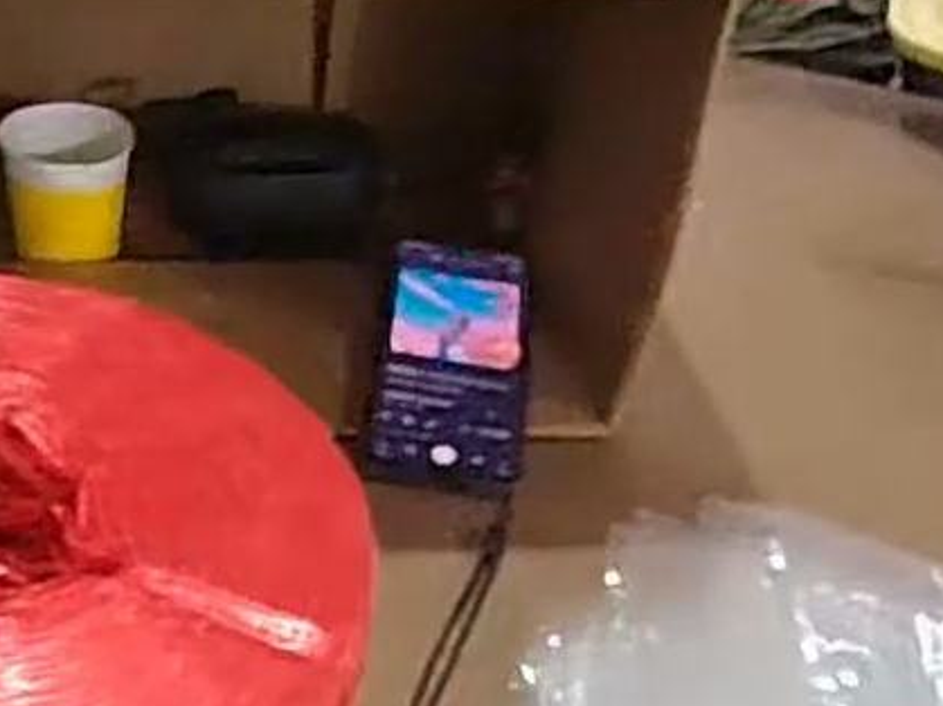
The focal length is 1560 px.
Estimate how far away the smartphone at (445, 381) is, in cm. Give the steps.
Edges: (443, 244), (445, 487)
Actual size across the line of sight ~ 12.2 cm
Apparent size = sqrt((445 - 443)**2 + (487 - 244)**2) = 243 px
Distance = focal length * actual size / apparent size = 1560 * 12.2 / 243 = 78.3 cm
